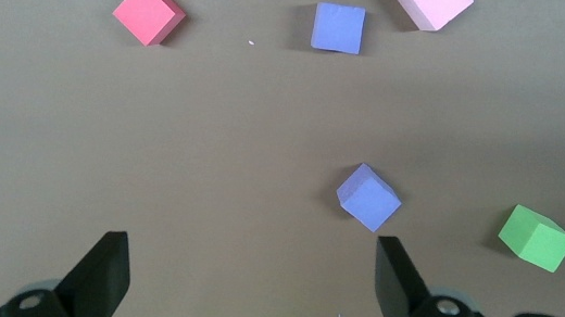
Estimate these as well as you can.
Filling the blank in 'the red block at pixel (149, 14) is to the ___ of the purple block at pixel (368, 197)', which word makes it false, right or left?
Right
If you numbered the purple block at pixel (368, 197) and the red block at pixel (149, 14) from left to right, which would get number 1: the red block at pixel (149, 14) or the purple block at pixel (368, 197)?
The red block
